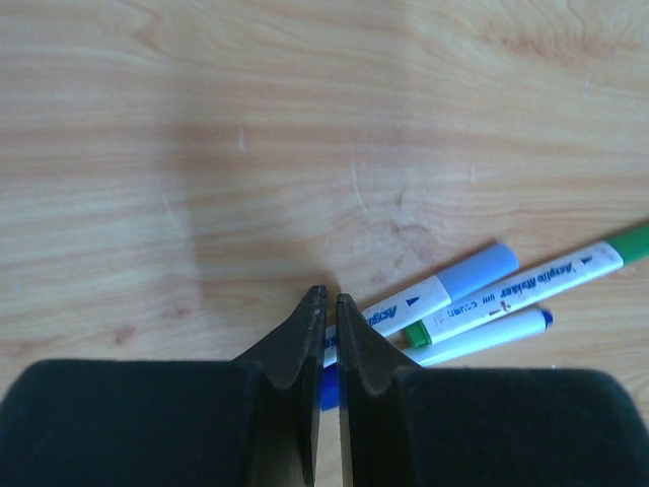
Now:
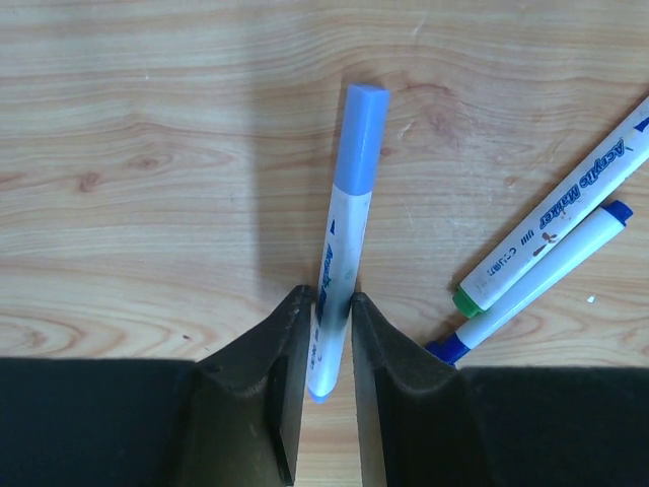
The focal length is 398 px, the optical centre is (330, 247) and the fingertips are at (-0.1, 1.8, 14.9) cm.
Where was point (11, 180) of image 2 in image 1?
[49, 343]
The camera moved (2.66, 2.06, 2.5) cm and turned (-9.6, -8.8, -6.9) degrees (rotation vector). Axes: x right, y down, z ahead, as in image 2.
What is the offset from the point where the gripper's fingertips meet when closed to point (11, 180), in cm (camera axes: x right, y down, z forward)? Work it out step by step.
Same point in image 1: (49, 343)
Lens distortion: small
Without the rotation = (49, 343) rotated by (9.6, 8.8, 6.9) degrees = (132, 242)
Shift in x = 132 − 11 = 121 px
Pixels from centre = 132 − 330 = -198 px
Depth = (focal length × move right − pixels from centre × move ahead) / shift = (398 × 2.66 − (-198) × 2.5) / 121 = (1058.68 − (-495)) / 121 = 1553.68 / 121 = 12.8 cm
Right of the camera ≈ -10.4 cm
Down from the camera ≈ -2.2 cm
From the fingertips = (right, down, depth) − fingertips = (-10.4, -2.2, 12.8) − (-0.1, 1.8, 14.9) = (-10.3, -4.0, -2.1) cm
Would the fingertips close on that exact spot? no
